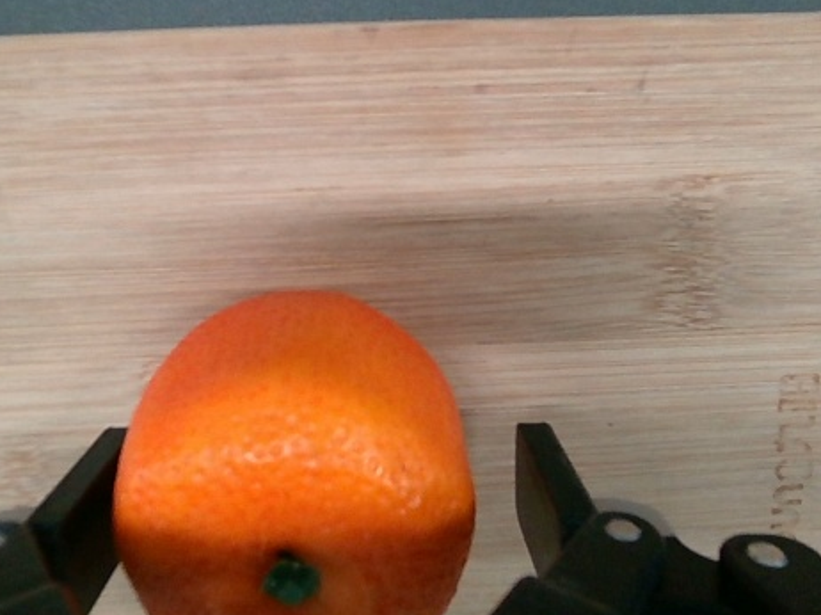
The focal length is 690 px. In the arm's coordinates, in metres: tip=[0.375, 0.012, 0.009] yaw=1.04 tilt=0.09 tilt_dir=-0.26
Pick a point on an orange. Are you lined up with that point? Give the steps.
Orange: at (292, 495)
Where the gripper would land: (332, 470)
Offset right in the image ~ -0.002 m
Offset up in the image ~ 0.030 m, after correcting for the viewing angle (in raw pixels, the point is below the landing spot)
Image right, in the arm's axes = (cos(yaw), sin(yaw)) = (cos(1.04), sin(1.04)) = (0.506, 0.862)
Image up, in the arm's axes = (-sin(yaw), cos(yaw)) = (-0.862, 0.506)
Move = offset right * image right + offset up * image up = -0.002 * (0.506, 0.862) + 0.030 * (-0.862, 0.506) = (-0.027, 0.013) m
Goal = tip + move = (0.375, 0.012) + (-0.027, 0.013) = (0.348, 0.025) m
Length of the move = sqrt((-0.027)**2 + 0.013**2) = 0.030 m
Lined up (within 0.02 m)? 0.030 >= 0.02, so no
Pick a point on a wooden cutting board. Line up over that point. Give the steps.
Wooden cutting board: at (640, 224)
Where the gripper would land: (332, 470)
Offset right in the image ~ 0.072 m
Offset up in the image ~ 0.060 m
Image right, in the arm's axes = (cos(yaw), sin(yaw)) = (cos(1.04), sin(1.04)) = (0.506, 0.862)
Image up, in the arm's axes = (-sin(yaw), cos(yaw)) = (-0.862, 0.506)
Move = offset right * image right + offset up * image up = 0.072 * (0.506, 0.862) + 0.060 * (-0.862, 0.506) = (-0.015, 0.092) m
Goal = tip + move = (0.375, 0.012) + (-0.015, 0.092) = (0.360, 0.104) m
Length of the move = sqrt((-0.015)**2 + 0.092**2) = 0.093 m
Lined up already (within 0.02 m)? 0.093 >= 0.02, so no
